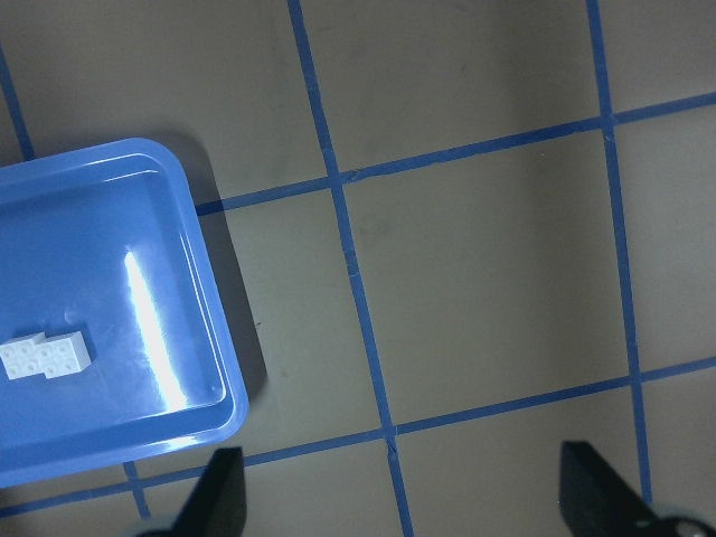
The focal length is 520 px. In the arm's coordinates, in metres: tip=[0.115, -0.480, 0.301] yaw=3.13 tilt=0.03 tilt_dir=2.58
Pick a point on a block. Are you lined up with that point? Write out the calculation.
Block: pixel (18, 352)
Where the gripper would land: (365, 289)
Gap right in the image ≈ -0.299 m
Gap up in the image ≈ -0.045 m
Image right, in the arm's axes = (cos(yaw), sin(yaw)) = (cos(3.13), sin(3.13)) = (-1.000, 0.012)
Image up, in the arm's axes = (-sin(yaw), cos(yaw)) = (-0.012, -1.000)
Move = gap right × image right + gap up × image up = -0.299 × (-1.000, 0.012) + (-0.045) × (-0.012, -1.000) = (0.300, 0.041) m
Target = tip + move = (0.115, -0.480) + (0.300, 0.041) = (0.415, -0.439) m
Length of the move = √(0.300² + 0.041²) = 0.303 m
Lined up (within 0.02 m)? 0.303 ≥ 0.02, so no
